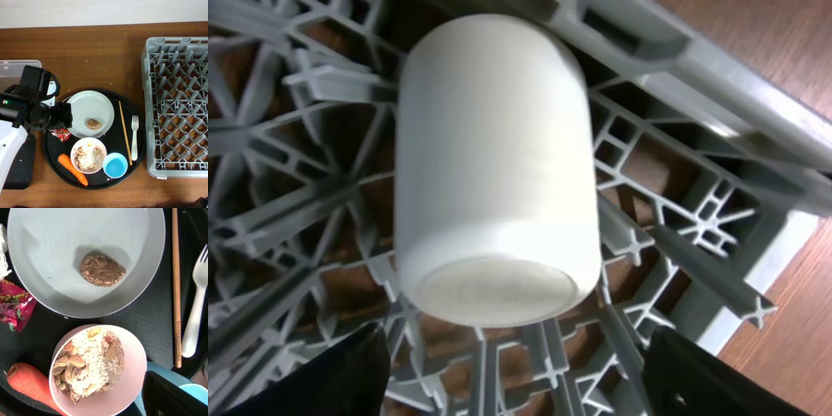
Relative to the camera, the chopsticks located at x=175, y=277 sits at a depth of 32.5 cm.
Measured in 3D, the distance from pixel x=179, y=393 to the chopsticks located at x=175, y=277 is 26.6 cm.
Of pixel x=34, y=222 and pixel x=189, y=221, the camera is farther from pixel x=189, y=221.
Pixel x=204, y=249 lies at a distance from pixel x=34, y=222 of about 22.8 cm.
Pixel x=36, y=376 sits 25.6 cm from the camera.
Looking through the camera, pixel x=186, y=296 is about 34.4 cm away.
